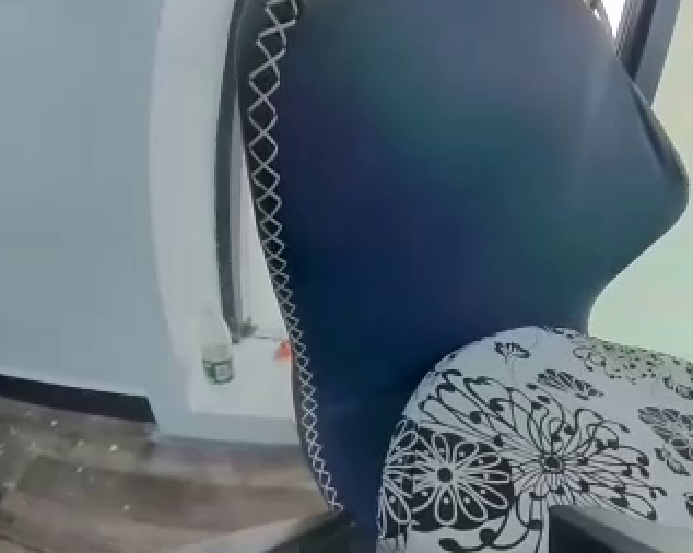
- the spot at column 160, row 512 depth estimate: 21 inches
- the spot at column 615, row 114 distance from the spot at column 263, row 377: 32 inches
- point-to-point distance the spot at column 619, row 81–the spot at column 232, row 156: 29 inches
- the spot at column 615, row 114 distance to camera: 10 inches
